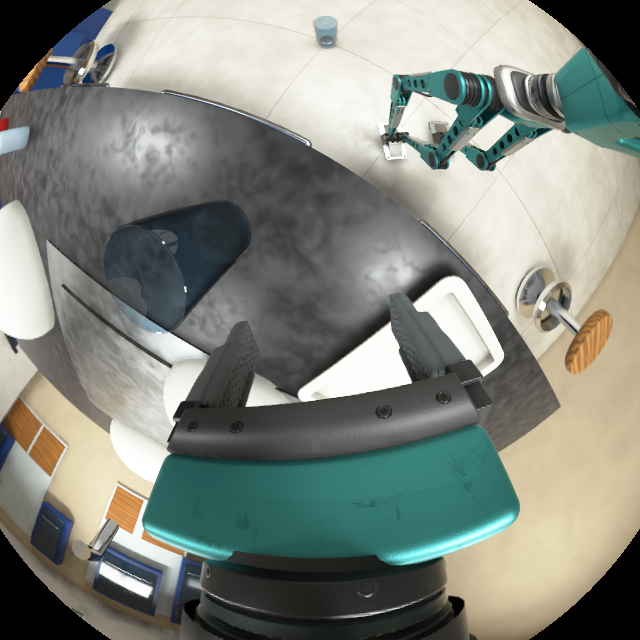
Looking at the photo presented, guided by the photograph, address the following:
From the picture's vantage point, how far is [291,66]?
2.123 feet

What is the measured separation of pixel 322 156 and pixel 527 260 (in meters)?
1.71

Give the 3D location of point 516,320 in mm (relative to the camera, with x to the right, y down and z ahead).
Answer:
(1585, 4, 1384)

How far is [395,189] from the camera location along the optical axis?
1.02 m

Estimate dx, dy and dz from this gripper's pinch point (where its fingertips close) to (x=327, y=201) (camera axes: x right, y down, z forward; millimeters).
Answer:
(9, -153, 110)

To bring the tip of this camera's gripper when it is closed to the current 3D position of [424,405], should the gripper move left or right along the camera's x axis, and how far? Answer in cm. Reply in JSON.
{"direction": "right", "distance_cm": 2.8}

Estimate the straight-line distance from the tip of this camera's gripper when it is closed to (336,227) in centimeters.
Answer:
18.0

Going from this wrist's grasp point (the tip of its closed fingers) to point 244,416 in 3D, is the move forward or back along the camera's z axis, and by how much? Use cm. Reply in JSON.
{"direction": "back", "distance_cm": 8.9}

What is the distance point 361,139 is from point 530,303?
5.211 feet

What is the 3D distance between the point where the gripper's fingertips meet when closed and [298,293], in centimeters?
19.4

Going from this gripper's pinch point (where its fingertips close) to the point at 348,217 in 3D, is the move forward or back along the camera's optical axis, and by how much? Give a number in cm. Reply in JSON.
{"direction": "forward", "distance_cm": 12.0}

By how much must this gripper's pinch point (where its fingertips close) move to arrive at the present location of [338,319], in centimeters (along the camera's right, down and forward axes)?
(2.9, -0.4, 20.8)

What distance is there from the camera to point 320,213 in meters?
0.27

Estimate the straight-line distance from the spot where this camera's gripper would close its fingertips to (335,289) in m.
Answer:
0.19

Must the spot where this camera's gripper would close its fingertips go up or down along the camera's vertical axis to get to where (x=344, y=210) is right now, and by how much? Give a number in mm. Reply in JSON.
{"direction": "up", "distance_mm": 143}

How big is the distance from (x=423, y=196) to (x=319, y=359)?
109.6 centimetres

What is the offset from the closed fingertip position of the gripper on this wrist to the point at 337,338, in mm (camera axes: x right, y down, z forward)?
(29, 27, 229)

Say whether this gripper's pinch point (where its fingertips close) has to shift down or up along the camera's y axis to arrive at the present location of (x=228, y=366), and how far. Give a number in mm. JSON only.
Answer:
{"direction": "down", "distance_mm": 20}

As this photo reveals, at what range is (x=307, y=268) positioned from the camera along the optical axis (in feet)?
1.04

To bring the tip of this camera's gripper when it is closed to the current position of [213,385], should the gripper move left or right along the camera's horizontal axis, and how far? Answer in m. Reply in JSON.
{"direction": "left", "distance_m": 0.050}
